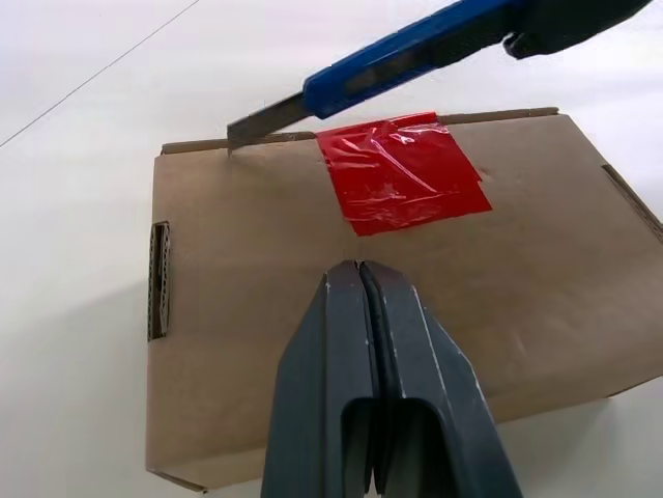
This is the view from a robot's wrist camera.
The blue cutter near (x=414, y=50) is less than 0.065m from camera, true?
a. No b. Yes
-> a
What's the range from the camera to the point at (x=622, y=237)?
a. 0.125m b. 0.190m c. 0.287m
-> a
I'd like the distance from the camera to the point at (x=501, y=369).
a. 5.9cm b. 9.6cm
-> b
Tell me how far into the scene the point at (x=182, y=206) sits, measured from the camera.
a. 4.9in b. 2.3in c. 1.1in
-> a
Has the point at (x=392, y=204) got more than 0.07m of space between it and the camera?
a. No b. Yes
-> b
